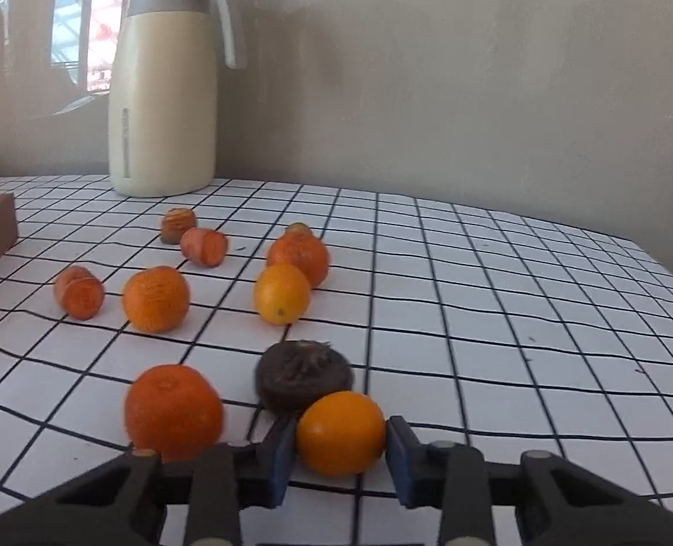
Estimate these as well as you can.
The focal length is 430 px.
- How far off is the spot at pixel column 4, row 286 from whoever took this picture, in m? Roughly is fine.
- 0.27 m
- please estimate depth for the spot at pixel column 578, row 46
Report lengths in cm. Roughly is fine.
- 48 cm
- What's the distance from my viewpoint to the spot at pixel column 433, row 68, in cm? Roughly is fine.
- 52 cm
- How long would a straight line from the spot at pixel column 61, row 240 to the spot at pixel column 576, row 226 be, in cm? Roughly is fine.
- 65 cm
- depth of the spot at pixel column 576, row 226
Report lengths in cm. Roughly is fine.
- 58 cm
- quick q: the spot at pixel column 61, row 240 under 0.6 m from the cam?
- yep
